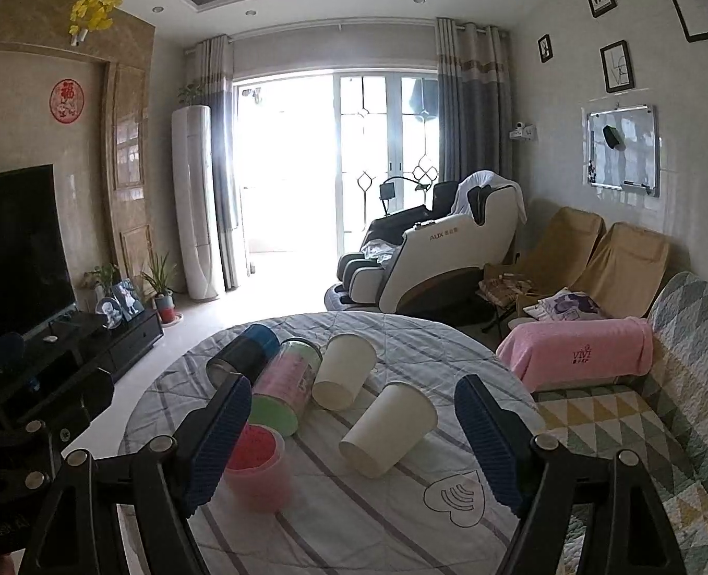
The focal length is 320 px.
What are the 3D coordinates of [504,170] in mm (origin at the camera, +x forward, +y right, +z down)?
(2477, 1321, -1031)

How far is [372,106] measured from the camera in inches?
103.26

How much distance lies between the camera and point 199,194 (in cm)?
237.8

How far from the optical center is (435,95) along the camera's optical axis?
8.288ft

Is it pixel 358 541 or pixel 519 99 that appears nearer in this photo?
pixel 358 541

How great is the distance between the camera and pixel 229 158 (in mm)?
2552

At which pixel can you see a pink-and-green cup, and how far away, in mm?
[285,382], 339 mm

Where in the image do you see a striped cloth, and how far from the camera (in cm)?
[358,538], 20.7 cm

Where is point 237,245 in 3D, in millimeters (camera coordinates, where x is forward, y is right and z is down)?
(2862, -1085, -394)

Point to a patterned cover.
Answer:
(697, 408)

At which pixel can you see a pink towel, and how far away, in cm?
[577,351], 78.9 cm

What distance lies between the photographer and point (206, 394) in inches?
15.45

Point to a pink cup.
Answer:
(256, 465)

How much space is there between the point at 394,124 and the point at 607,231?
2.032 metres

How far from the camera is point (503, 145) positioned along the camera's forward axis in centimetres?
240.2

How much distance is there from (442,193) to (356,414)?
2266mm

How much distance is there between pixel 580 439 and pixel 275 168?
3.314 m

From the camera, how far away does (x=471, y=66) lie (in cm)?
218.2

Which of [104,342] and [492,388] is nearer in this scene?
[492,388]

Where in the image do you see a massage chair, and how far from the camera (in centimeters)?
(441, 252), 181.9 centimeters

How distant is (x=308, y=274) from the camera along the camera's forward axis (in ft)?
10.503

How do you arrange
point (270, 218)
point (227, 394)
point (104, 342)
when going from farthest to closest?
point (270, 218), point (104, 342), point (227, 394)

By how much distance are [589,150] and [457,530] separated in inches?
77.57
